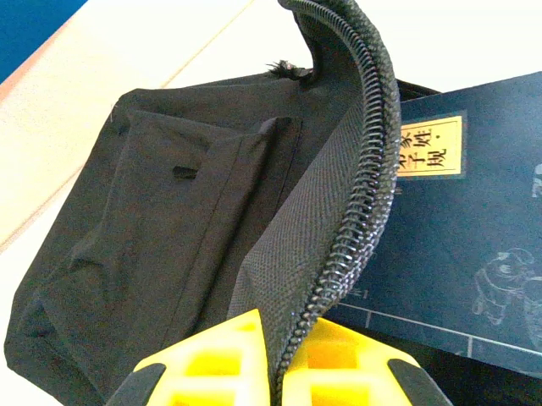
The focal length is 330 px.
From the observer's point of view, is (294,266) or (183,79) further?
(183,79)

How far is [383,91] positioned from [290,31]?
0.402 meters

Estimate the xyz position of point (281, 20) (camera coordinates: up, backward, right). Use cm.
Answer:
(24.3, -44.6, 1.3)

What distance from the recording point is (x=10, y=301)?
16.93 inches

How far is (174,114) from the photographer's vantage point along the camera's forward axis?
324 mm

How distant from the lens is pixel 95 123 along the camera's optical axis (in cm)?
47.8

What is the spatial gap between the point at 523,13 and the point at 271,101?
268 millimetres

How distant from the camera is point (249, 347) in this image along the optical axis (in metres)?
0.069

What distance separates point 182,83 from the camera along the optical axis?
1.551 feet

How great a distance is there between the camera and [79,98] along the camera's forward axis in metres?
0.444

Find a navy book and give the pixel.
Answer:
(462,228)

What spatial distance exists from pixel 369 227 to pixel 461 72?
0.330 metres

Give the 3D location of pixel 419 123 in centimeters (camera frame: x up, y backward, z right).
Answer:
(4.1, -17.5, 7.8)

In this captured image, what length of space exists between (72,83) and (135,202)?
24.2cm

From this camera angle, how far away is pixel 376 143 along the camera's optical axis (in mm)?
75

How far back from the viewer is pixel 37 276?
32.5 centimetres

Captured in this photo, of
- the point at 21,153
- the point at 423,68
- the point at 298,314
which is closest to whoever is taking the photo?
the point at 298,314

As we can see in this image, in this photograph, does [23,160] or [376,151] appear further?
[23,160]
